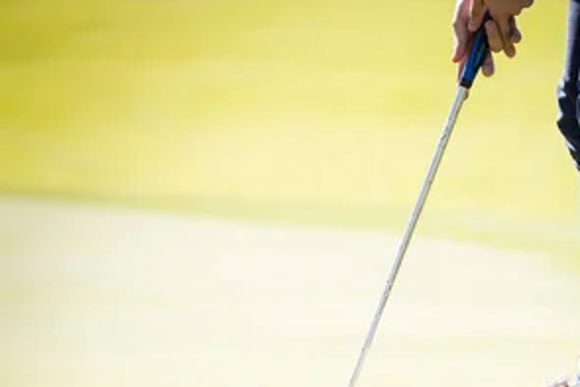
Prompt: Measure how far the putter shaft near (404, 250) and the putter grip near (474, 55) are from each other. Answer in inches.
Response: approx 13.0 in

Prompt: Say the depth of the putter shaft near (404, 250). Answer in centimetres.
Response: Close to 426.9 cm.

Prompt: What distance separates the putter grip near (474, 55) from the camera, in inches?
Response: I'd estimate 164.8 in.

